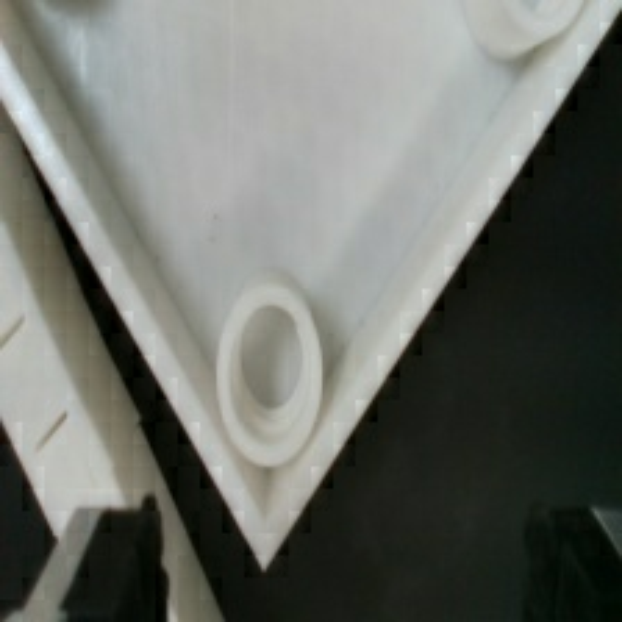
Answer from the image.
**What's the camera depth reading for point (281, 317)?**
16.0 cm

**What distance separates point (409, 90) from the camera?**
16.0 cm

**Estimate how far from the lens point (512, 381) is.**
17.3 cm

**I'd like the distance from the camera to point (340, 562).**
17.2 cm

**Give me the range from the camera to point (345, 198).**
16.0 cm

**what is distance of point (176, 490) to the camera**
16.3 cm

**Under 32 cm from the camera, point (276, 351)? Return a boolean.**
true

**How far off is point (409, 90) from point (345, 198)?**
3.2 cm

